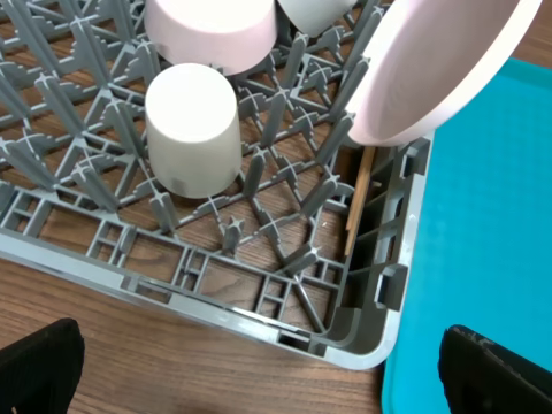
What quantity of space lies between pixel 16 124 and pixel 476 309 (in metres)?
0.45

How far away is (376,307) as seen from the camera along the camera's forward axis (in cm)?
24.9

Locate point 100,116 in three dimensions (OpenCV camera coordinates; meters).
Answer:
(-0.159, -0.082, 0.332)

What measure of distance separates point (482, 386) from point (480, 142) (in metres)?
0.38

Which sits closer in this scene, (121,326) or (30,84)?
(121,326)

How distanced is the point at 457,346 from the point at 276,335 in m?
0.14

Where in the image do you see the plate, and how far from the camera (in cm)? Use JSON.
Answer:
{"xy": [435, 58], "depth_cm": 30.4}

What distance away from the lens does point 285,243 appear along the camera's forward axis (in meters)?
0.34

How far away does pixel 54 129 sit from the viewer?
328 mm

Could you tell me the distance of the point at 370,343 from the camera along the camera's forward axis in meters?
0.23

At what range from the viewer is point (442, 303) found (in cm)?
34.3

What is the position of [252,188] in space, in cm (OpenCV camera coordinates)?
(-2.0, -1.6, 30.6)

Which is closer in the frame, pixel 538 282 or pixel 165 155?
pixel 165 155

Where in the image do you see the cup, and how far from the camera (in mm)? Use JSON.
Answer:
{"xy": [191, 127], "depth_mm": 227}

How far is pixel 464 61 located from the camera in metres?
0.26

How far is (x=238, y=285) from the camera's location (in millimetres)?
316

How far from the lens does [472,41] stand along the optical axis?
0.877 feet

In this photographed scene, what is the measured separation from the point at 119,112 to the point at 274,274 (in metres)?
0.17

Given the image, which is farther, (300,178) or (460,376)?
(300,178)
